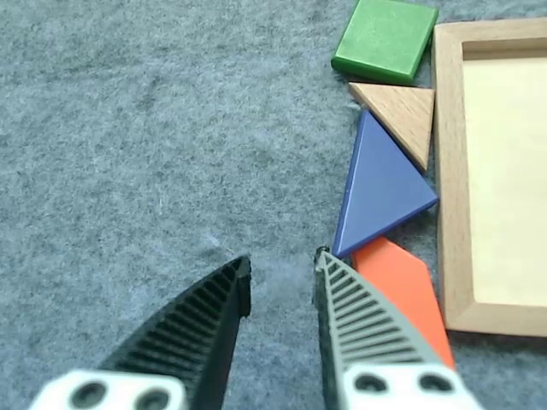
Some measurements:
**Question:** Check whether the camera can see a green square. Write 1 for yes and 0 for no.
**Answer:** 1

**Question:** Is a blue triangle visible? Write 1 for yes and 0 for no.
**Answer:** 1

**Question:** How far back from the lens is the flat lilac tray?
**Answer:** not in frame

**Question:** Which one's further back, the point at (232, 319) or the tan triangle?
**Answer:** the tan triangle

